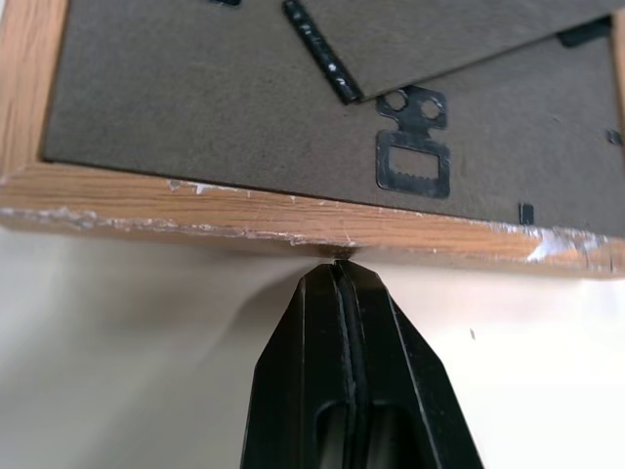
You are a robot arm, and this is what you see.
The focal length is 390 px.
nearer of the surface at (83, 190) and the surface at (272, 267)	surface at (83, 190)
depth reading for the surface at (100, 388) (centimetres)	8.8
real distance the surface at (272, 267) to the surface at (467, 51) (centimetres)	8.0
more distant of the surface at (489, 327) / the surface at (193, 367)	surface at (489, 327)
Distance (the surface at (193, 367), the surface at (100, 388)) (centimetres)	2.1
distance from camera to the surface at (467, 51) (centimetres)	10.6
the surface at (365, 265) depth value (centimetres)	9.5
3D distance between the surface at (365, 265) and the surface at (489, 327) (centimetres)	5.4
